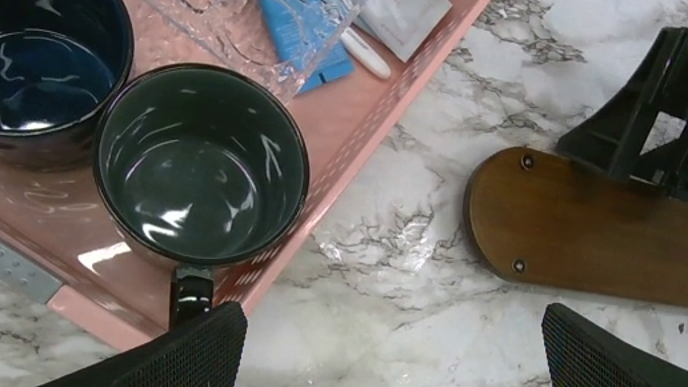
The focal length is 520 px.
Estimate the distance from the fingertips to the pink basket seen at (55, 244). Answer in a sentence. The separation between the fingertips and the pink basket seen at (55, 244) measures 225 millimetres.
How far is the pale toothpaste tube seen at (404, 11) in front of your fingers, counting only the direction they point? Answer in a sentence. To be level with the pale toothpaste tube seen at (404, 11), the gripper must still advance 262 millimetres.
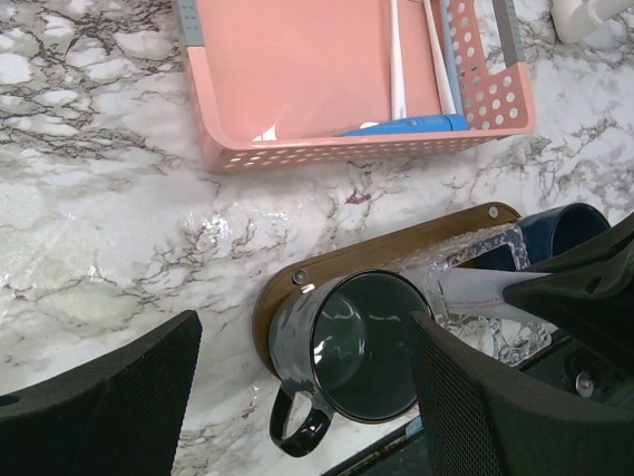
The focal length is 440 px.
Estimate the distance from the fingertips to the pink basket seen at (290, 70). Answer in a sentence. The separation between the fingertips and the pink basket seen at (290, 70) measures 295 millimetres.
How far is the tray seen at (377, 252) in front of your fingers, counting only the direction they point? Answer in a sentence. To be level with the tray seen at (377, 252), the gripper must still advance 164 millimetres.
